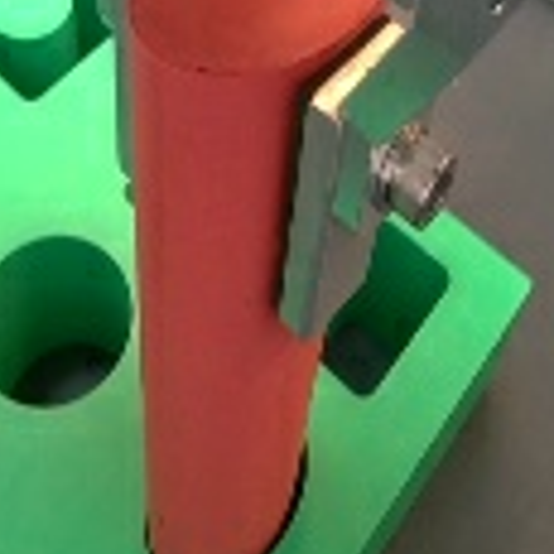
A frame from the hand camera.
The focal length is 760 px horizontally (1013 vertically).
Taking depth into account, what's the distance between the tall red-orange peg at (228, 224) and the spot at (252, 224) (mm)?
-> 4 mm
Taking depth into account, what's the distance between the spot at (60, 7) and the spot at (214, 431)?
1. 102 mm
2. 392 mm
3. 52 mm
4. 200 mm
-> 4.
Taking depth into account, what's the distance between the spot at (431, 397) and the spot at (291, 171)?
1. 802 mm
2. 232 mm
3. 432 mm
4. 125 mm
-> 4.
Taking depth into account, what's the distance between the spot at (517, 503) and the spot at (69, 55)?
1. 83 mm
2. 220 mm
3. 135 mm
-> 2.
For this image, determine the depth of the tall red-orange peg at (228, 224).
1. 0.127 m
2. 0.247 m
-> 1.
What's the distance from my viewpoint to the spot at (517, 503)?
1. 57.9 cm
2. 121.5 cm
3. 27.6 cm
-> 3.
